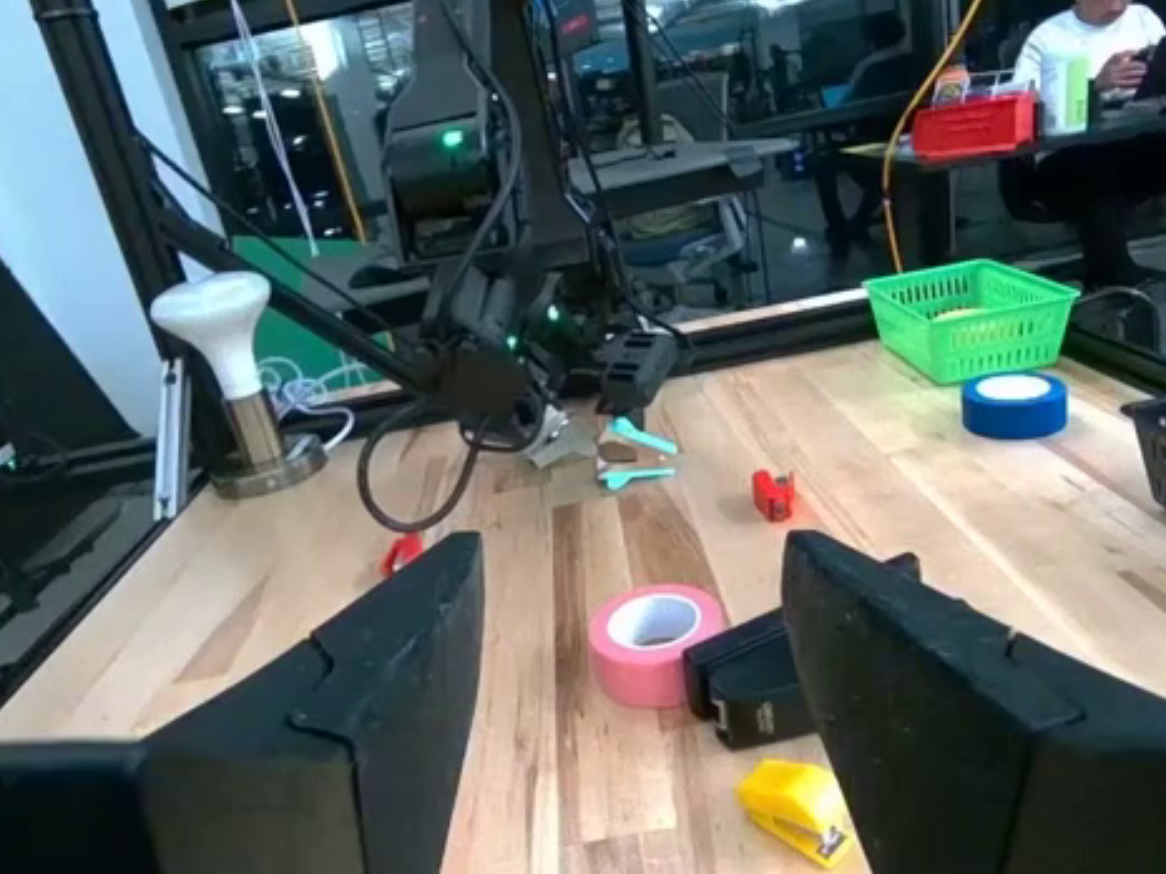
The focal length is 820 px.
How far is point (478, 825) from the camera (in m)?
0.313
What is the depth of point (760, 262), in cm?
349.2
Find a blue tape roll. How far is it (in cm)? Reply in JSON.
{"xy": [1013, 405], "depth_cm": 51.6}
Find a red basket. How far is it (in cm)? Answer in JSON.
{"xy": [986, 124], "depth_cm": 221.8}
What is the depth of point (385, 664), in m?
0.069
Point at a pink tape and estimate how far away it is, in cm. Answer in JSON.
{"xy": [657, 621], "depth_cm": 37.2}
